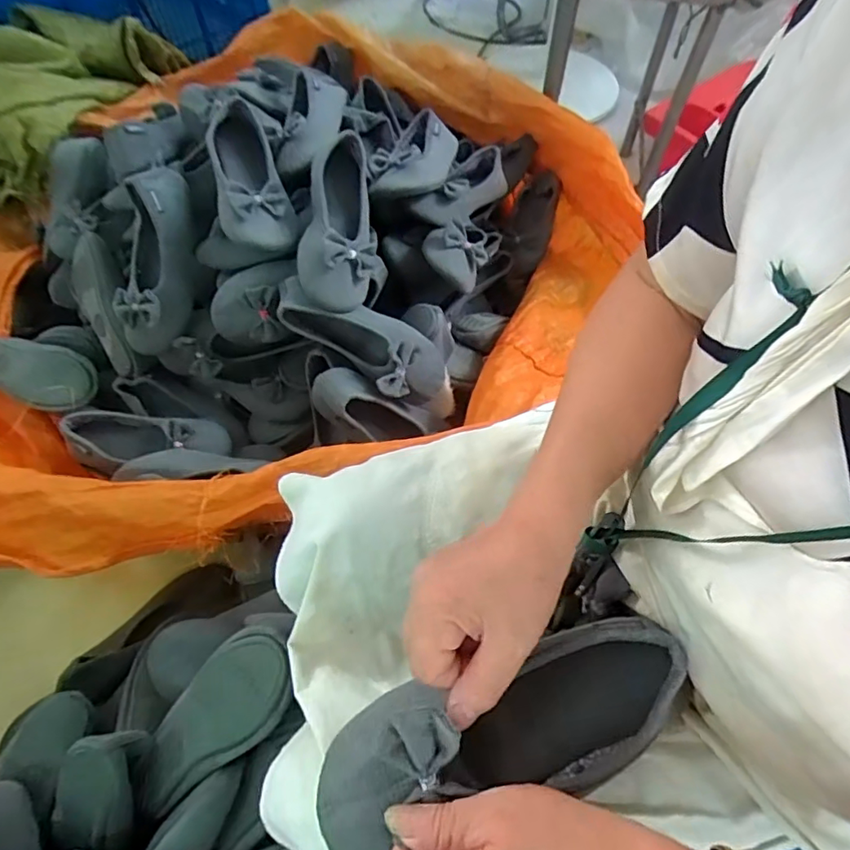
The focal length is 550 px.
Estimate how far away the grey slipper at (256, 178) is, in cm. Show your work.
Opposite edges: (224, 105), (282, 254)
Actual size across the view ≈ 21.6 cm
Size in pixels = √((282 - 224)² + (254 - 105)²) = 160 px
Depth = focal length · actual size / size in pixels = 550 · 21.6 / 160 = 74.2 cm
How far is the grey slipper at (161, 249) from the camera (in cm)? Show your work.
Opposite edges: (170, 168), (150, 356)
Actual size across the view ≈ 26.0 cm
Size in pixels = √((170 - 150)² + (356 - 168)²) = 189 px
Depth = focal length · actual size / size in pixels = 550 · 26.0 / 189 = 75.7 cm
